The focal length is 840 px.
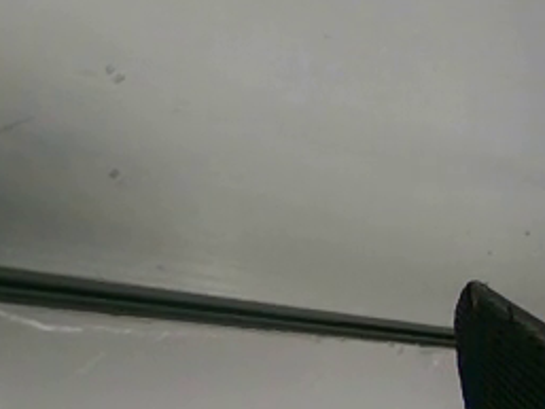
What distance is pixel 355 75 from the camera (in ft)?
1.258

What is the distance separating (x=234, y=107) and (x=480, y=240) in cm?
20.0

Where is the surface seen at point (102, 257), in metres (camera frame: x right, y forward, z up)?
(-0.069, 0.338, -0.022)

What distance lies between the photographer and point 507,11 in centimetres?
42.9

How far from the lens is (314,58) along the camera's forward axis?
1.200 feet

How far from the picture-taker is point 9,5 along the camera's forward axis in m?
0.280

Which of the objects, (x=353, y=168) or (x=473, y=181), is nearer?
(x=353, y=168)

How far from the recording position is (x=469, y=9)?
16.24 inches

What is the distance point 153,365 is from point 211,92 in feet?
0.407

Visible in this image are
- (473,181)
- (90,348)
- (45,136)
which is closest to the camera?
(45,136)

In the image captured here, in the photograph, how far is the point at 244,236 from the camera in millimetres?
378

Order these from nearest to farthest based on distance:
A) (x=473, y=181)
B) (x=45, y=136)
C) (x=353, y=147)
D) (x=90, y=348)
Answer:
1. (x=45, y=136)
2. (x=90, y=348)
3. (x=353, y=147)
4. (x=473, y=181)

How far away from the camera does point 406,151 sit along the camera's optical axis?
420mm

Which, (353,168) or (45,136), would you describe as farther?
(353,168)

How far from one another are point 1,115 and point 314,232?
0.167 metres

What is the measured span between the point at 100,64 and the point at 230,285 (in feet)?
0.410

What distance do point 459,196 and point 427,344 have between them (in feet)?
0.295

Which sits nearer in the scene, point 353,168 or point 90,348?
point 90,348

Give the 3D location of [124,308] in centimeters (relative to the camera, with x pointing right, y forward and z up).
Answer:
(-6.3, 35.0, -4.4)

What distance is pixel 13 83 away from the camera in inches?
11.45

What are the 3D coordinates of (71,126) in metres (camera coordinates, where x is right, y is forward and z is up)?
(-0.076, 0.310, 0.029)

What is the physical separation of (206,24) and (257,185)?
79 millimetres

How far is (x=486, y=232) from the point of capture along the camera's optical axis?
0.485m
